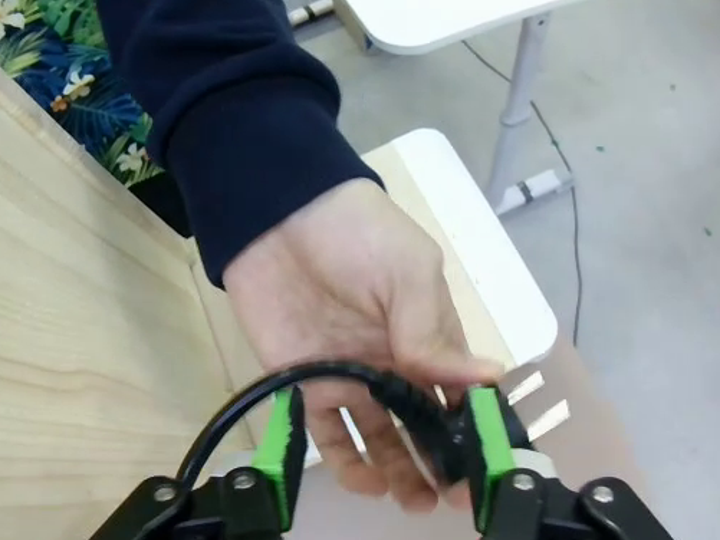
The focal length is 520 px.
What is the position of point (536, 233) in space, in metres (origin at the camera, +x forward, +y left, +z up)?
(1.349, -0.478, 0.100)

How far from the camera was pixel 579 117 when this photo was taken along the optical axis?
4.800ft

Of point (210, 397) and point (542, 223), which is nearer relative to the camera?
point (210, 397)

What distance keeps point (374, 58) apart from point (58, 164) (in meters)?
1.561

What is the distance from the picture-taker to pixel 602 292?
127.4 centimetres

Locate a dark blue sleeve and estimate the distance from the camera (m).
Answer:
[210,75], 0.192 m

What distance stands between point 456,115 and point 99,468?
59.58 inches

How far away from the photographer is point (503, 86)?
5.046 feet

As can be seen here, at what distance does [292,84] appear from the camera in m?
0.203

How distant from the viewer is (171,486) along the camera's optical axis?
96 millimetres

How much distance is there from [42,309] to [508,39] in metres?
1.756

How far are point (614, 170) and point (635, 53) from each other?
1.760 feet

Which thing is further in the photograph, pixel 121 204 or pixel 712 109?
pixel 712 109

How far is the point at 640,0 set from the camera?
1632 mm

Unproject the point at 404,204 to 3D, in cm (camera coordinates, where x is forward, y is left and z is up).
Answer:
(38.4, -3.3, 4.9)

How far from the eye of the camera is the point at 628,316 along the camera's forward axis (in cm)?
124.4

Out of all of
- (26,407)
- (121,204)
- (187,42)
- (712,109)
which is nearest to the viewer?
(26,407)

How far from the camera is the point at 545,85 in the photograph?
1.517 m
